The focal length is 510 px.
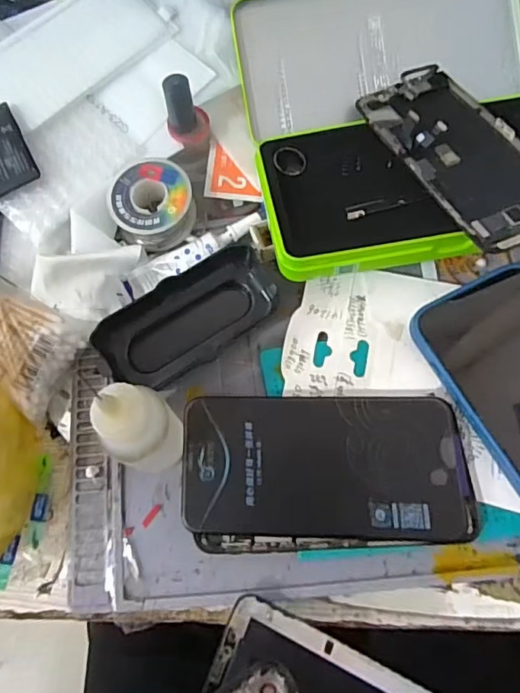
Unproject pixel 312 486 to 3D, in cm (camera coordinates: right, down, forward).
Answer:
(2.4, 6.8, 28.4)

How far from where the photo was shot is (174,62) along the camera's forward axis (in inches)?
13.14

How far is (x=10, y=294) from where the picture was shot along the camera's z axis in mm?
303

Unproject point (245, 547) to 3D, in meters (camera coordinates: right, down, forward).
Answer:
(-0.010, 0.097, 0.281)

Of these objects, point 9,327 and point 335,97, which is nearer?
point 9,327

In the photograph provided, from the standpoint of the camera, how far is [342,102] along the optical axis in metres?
0.340

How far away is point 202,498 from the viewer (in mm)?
282

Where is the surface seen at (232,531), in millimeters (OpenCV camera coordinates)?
(-17, 90, 281)

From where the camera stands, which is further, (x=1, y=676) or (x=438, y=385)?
(x=1, y=676)

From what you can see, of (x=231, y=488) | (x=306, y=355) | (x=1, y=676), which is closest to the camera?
(x=231, y=488)

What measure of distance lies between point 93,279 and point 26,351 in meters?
0.058

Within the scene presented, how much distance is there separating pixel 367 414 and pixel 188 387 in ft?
0.337

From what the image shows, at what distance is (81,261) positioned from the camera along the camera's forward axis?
0.303m

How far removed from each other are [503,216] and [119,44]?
0.277m

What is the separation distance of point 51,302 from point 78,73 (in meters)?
0.165

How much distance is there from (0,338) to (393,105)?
29.0cm

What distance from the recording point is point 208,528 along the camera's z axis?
0.919 ft

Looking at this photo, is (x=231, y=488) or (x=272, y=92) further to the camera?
(x=272, y=92)

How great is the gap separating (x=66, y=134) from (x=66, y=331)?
0.133 meters

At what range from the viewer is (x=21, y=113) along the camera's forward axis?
1.014ft

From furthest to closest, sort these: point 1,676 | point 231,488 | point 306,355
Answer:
1. point 1,676
2. point 306,355
3. point 231,488

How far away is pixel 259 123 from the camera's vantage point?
335mm

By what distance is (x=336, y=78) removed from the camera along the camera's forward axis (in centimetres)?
33.6
